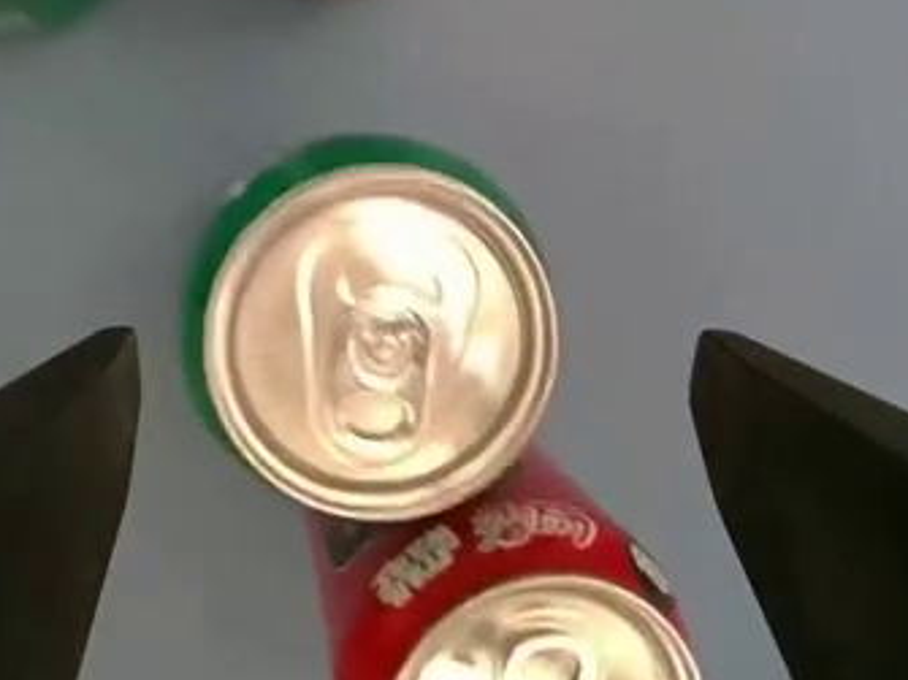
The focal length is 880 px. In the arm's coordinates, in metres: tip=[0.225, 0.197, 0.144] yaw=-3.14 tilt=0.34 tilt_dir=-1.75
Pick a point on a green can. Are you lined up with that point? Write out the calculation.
Green can: pixel (378, 340)
Going straight down, the gripper lands at: (403, 339)
Gap right in the picture ~ -0.004 m
Gap up in the picture ~ 0.000 m
Picture right, in the arm's axes = (cos(yaw), sin(yaw)) = (cos(-3.14), sin(-3.14)) = (-1.000, -0.002)
Picture up, in the arm's axes = (-sin(yaw), cos(yaw)) = (0.002, -1.000)
Move = gap right * picture right + gap up * picture up = -0.004 * (-1.000, -0.002) + 0.000 * (0.002, -1.000) = (0.004, 0.000) m
Goal = tip + move = (0.225, 0.197) + (0.004, 0.000) = (0.229, 0.197) m
Length of the move = sqrt(0.004**2 + 0.000**2) = 0.004 m
Lined up (within 0.02 m)? 0.004 < 0.02, so yes
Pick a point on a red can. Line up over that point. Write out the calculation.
Red can: pixel (521, 624)
Going straight down, the gripper lands at: (403, 339)
Gap right in the picture ~ 0.019 m
Gap up in the picture ~ -0.046 m
Picture right, in the arm's axes = (cos(yaw), sin(yaw)) = (cos(-3.14), sin(-3.14)) = (-1.000, -0.002)
Picture up, in the arm's axes = (-sin(yaw), cos(yaw)) = (0.002, -1.000)
Move = gap right * picture right + gap up * picture up = 0.019 * (-1.000, -0.002) + (-0.046) * (0.002, -1.000) = (-0.019, 0.046) m
Goal = tip + move = (0.225, 0.197) + (-0.019, 0.046) = (0.206, 0.243) m
Length of the move = sqrt((-0.019)**2 + 0.046**2) = 0.050 m
Lined up to begin with (within 0.02 m)? 0.050 >= 0.02, so no
